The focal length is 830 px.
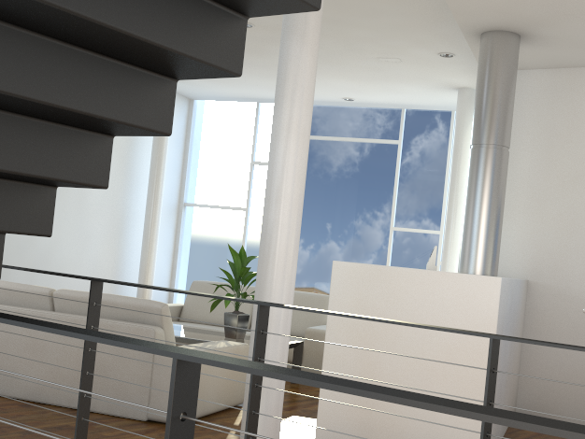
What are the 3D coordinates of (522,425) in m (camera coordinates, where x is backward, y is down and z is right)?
(-0.78, 0.20, 0.22)

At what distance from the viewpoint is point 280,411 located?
3066 mm

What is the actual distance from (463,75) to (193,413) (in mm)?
5822

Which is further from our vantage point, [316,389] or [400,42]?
[400,42]

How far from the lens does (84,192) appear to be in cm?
729

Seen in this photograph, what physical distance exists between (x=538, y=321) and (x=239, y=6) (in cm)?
357

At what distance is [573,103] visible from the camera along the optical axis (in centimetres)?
514

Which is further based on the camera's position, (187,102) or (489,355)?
(187,102)

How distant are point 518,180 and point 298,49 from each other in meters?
2.67

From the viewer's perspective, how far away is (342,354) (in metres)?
3.66

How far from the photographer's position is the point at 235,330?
5234mm

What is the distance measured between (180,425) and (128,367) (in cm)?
298

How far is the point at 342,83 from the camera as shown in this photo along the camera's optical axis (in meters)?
7.34

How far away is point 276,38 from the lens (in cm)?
607

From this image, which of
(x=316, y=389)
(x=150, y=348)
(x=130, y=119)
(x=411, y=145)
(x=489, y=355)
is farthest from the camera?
(x=411, y=145)

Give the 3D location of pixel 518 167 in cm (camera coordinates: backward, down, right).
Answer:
(-531, -34, 146)

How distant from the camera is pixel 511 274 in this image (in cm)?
526

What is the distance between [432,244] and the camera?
26.3 feet

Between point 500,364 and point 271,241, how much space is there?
1.39 metres

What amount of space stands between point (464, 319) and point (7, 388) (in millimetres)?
2296

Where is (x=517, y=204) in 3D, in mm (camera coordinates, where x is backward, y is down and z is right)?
(-5288, -99, 1449)

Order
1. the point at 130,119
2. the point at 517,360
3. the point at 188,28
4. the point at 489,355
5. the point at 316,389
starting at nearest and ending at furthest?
the point at 489,355
the point at 188,28
the point at 130,119
the point at 517,360
the point at 316,389

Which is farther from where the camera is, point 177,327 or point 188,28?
point 177,327
